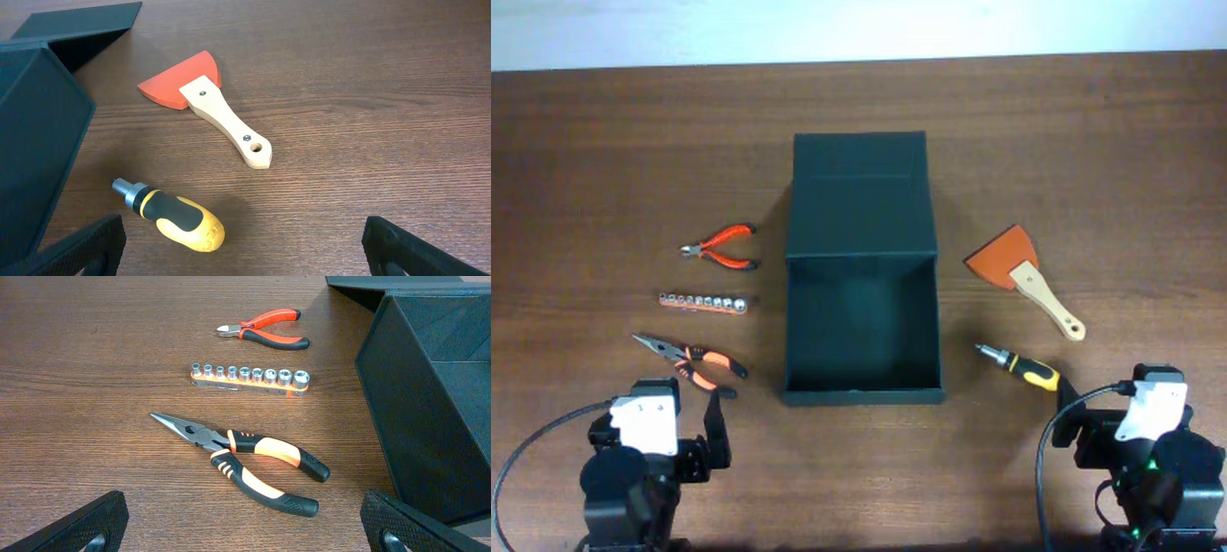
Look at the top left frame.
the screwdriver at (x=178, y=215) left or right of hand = left
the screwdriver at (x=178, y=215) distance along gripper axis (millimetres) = 64
